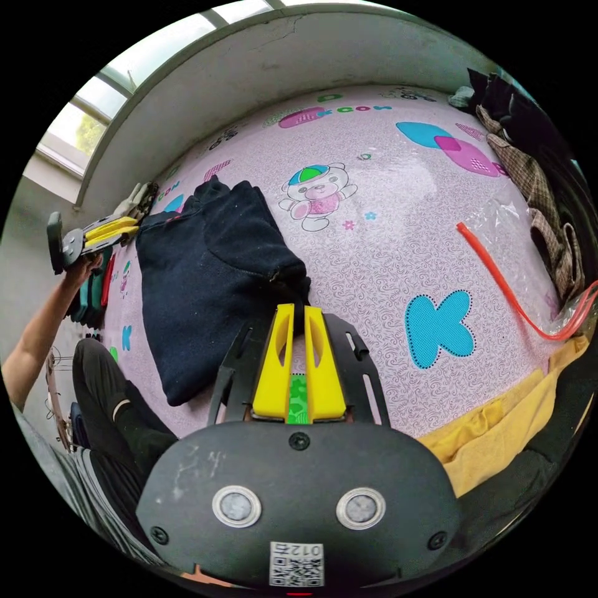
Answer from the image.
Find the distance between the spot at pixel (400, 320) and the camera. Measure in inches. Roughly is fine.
Around 7in.
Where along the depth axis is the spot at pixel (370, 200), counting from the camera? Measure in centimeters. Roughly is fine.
Around 22cm.
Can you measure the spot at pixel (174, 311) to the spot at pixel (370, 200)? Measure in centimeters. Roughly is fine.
Around 36cm.
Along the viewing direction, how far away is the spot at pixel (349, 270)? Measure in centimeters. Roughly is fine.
Around 22cm.
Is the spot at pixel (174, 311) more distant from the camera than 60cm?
Nope.
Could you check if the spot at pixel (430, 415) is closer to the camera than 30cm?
Yep.
